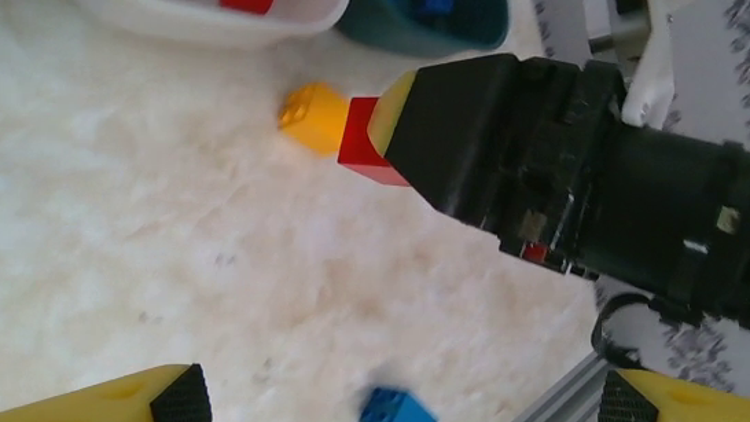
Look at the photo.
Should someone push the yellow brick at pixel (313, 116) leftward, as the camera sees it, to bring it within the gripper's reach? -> no
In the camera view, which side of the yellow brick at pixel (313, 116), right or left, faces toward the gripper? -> right
